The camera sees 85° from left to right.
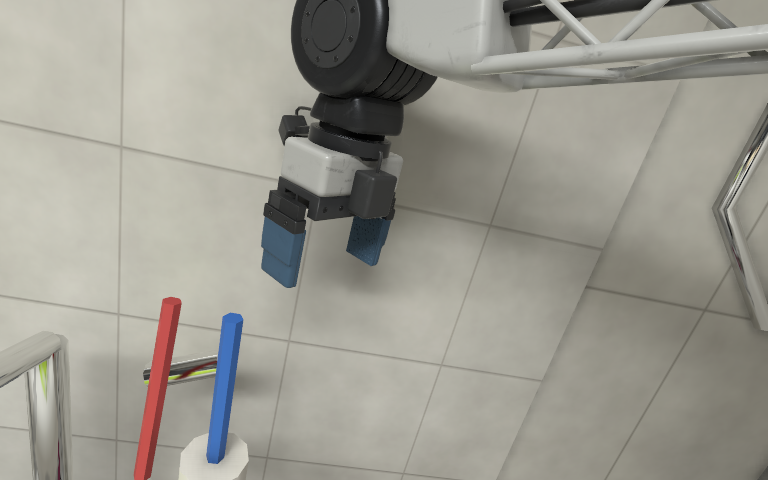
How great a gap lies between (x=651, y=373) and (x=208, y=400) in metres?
0.671

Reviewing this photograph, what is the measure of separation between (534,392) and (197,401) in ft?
1.635

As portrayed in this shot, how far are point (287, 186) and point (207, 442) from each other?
254 mm

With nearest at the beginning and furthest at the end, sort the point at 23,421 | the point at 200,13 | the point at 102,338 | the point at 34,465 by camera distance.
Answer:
the point at 200,13 → the point at 34,465 → the point at 102,338 → the point at 23,421

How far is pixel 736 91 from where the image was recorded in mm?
500

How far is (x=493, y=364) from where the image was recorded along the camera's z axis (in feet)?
2.018

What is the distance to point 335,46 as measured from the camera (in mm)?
290

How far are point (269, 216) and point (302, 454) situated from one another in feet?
1.561

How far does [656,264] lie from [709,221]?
85mm

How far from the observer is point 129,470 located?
64.5 centimetres

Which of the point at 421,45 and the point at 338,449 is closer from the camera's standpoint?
the point at 421,45

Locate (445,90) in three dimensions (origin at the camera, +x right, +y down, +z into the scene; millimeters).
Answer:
(68, -166, 468)

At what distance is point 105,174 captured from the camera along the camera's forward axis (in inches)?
18.81

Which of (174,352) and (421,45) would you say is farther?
(174,352)

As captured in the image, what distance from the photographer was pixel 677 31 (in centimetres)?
46.1

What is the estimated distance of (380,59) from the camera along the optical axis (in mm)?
282

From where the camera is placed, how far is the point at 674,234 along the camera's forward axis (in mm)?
566

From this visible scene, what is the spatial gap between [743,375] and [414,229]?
1.959 ft

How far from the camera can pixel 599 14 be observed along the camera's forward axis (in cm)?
23.1

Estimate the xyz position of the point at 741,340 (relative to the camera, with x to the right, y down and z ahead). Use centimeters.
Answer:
(54.5, 15.3, 64.2)

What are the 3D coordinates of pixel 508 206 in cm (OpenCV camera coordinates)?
(15.5, -4.2, 52.5)

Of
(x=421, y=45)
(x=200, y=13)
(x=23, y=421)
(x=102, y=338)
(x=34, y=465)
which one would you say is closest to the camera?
(x=421, y=45)

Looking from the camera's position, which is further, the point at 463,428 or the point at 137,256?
the point at 463,428
